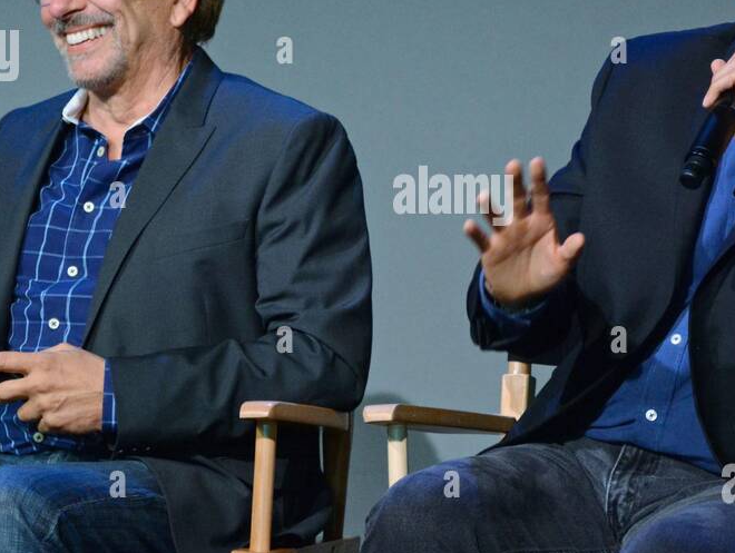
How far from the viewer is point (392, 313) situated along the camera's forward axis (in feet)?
24.2

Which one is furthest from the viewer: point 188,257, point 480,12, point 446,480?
point 480,12

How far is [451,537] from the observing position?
4478mm

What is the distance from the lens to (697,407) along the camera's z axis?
4.91m

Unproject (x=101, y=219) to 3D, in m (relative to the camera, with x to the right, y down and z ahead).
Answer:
(-0.43, -0.09, 5.71)

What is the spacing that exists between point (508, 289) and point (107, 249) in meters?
0.89

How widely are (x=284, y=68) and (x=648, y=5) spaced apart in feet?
2.58

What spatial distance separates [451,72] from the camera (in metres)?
7.32

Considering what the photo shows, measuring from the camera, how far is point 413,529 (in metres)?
4.48

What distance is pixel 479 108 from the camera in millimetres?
7287

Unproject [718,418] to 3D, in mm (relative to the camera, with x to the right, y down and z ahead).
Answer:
(484, 196, 4870)

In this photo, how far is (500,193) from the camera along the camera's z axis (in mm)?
7174

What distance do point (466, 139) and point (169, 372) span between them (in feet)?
7.23

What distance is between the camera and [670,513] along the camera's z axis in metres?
4.60

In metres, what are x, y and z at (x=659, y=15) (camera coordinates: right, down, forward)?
(0.59, -0.53, 7.17)

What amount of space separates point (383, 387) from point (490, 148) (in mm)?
546

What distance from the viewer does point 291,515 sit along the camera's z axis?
535 cm

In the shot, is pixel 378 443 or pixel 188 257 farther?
pixel 378 443

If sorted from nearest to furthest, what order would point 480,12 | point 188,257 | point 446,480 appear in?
point 446,480 < point 188,257 < point 480,12

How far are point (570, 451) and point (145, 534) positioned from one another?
618 millimetres

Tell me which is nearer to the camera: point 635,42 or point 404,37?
point 635,42

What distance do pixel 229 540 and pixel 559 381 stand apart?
531 millimetres
